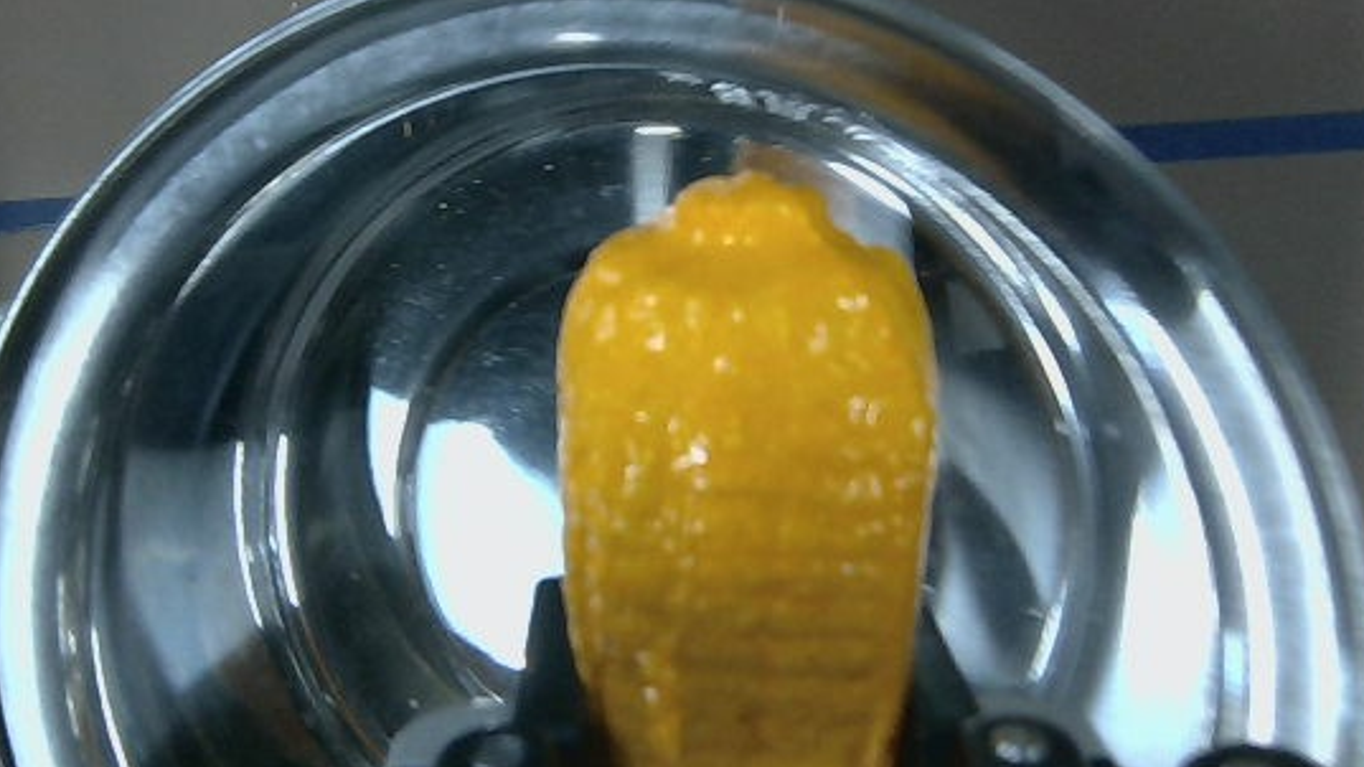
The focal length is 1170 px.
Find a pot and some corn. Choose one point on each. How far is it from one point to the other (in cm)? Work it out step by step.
Pot: pixel (255, 501), depth ≈ 26.3 cm
Corn: pixel (745, 359), depth ≈ 12.7 cm
Offset across the image ≈ 11.0 cm
Depth offset = 26.3 − 12.7 = 13.6 cm
Total distance = √(offset across the image² + depth offset²) = √(11.0² + 13.6²) = 17.5 cm
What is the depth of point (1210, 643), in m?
0.200
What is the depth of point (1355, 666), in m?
0.181
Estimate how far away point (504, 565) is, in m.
0.297
